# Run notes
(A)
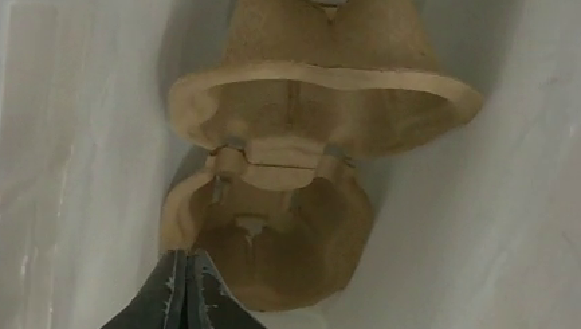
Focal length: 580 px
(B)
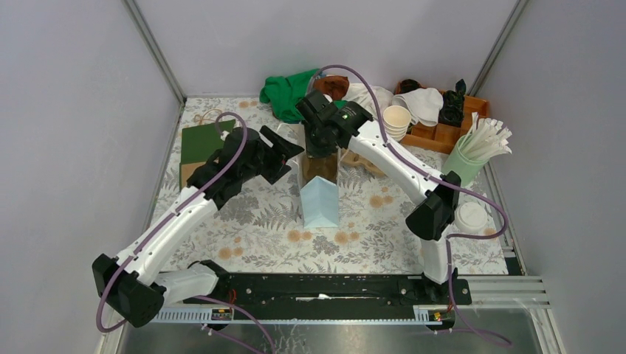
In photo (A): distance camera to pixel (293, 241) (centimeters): 30.0
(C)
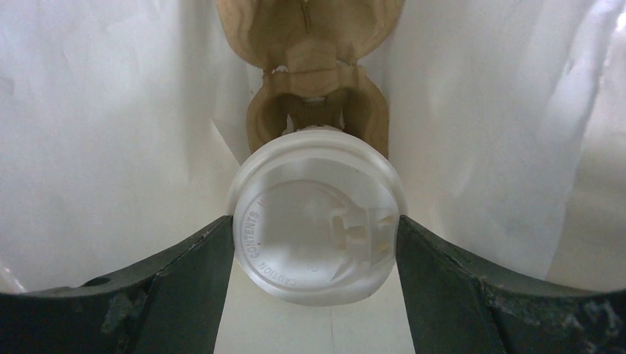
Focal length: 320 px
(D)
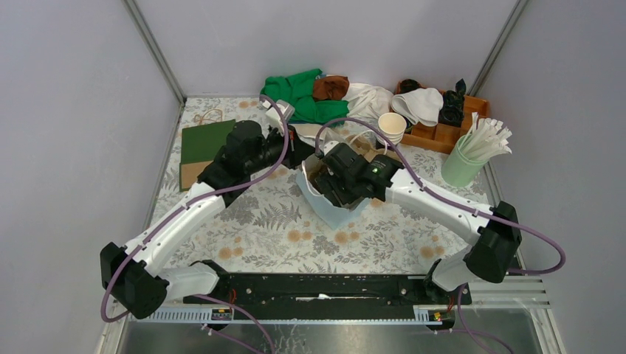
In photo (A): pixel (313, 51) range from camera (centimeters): 21.4
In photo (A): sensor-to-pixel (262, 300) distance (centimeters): 28.2
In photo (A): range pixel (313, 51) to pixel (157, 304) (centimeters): 13.5
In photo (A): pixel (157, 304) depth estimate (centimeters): 10.0
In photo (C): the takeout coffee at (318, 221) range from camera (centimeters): 14.5
